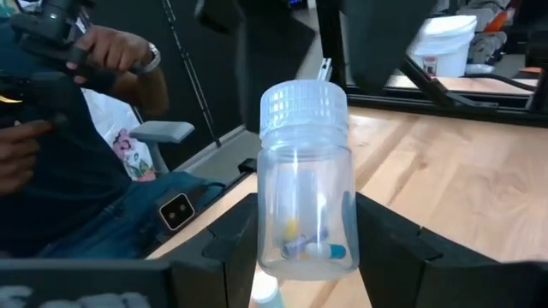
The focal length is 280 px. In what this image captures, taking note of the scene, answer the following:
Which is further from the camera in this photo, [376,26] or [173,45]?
[173,45]

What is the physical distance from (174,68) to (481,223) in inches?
82.42

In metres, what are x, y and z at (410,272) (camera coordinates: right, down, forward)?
(0.031, 0.027, 0.063)

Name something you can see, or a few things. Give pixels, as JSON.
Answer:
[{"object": "clear medicine bottle", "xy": [304, 180]}]

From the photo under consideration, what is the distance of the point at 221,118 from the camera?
2.491 m

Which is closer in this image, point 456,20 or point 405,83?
point 405,83

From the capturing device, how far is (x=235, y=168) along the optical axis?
215.0cm

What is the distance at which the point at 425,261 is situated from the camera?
2.26 inches

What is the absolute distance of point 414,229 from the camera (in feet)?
0.237

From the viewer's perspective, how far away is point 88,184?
21.73 inches

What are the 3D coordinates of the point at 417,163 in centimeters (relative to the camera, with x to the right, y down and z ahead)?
(21.0, 1.2, 40.6)

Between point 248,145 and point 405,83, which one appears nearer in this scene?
point 405,83

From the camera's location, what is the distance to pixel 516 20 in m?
2.634

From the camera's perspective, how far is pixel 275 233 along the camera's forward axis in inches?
3.43

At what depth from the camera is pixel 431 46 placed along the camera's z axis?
6.320ft

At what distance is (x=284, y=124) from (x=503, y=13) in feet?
10.866

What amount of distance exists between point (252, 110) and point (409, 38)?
6.4 cm

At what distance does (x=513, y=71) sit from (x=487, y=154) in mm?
2593
